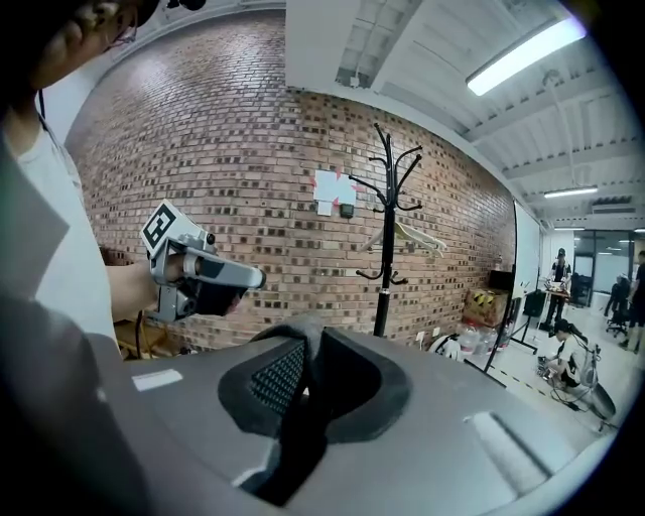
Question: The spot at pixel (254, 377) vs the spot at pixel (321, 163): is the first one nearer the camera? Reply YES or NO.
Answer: YES

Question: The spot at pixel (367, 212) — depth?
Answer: 107.1 centimetres

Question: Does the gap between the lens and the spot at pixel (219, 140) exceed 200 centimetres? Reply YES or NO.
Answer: NO

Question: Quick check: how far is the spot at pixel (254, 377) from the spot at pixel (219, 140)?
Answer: 142.5 centimetres

